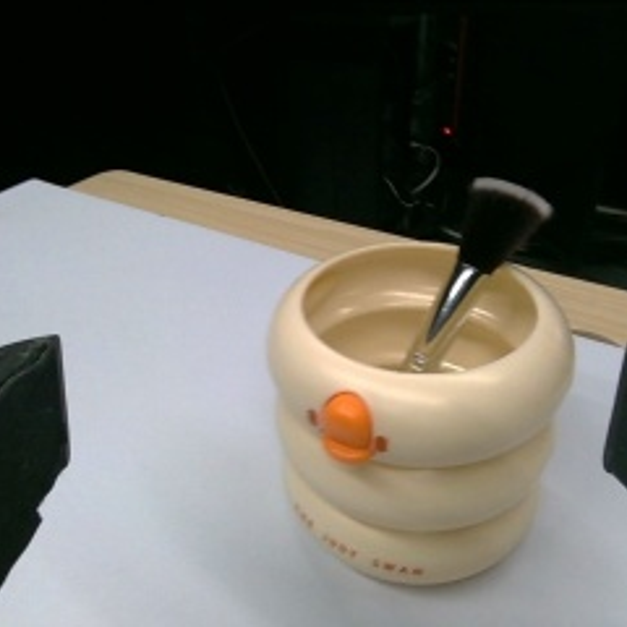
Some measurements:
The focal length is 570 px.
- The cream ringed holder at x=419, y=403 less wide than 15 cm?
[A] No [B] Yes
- B
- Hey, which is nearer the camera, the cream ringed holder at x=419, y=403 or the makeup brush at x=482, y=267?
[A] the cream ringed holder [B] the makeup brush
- A
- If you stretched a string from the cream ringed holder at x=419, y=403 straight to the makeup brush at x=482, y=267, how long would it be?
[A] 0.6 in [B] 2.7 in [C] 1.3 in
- B
